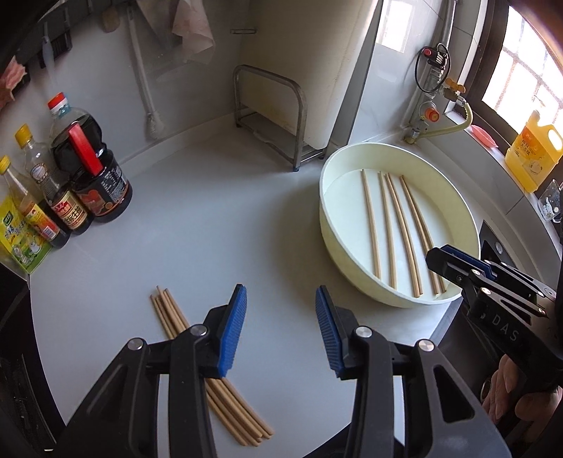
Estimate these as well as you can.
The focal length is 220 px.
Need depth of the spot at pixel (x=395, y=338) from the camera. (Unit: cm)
About 24.7 cm.
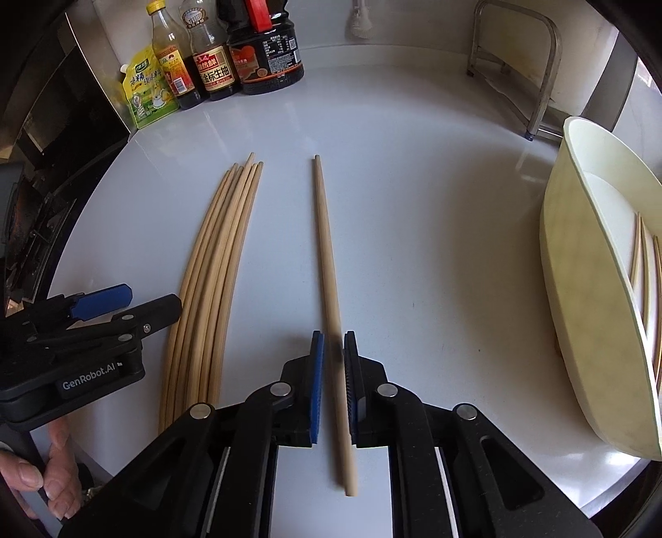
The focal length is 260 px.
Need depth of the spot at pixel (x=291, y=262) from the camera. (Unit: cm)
About 16.1 cm.
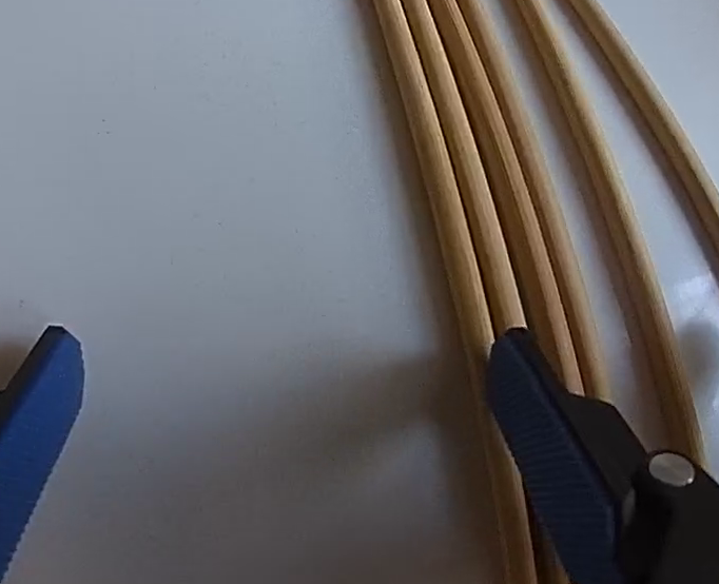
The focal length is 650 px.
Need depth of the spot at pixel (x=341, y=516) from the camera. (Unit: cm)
About 12.6 cm.
